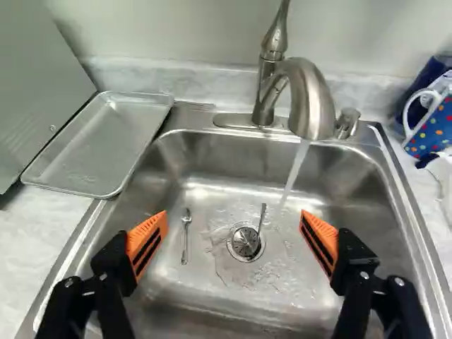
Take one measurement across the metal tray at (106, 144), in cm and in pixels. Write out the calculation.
Actual size ≈ 32.8 cm
Edge pixels: (61, 191), (156, 94)
Size in the image = √((156 − 61)² + (191 − 94)²) = 136 px
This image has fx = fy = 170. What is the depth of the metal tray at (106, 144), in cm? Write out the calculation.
Depth = focal length × actual size / size in the image = 170 × 32.8 / 136 = 41.0 cm
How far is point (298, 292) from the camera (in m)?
0.422
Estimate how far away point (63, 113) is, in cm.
40.1
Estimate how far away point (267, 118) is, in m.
0.401
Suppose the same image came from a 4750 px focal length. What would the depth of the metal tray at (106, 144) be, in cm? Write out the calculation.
Depth = focal length × actual size / size in the image = 4750 × 32.8 / 136 = 1145.6 cm
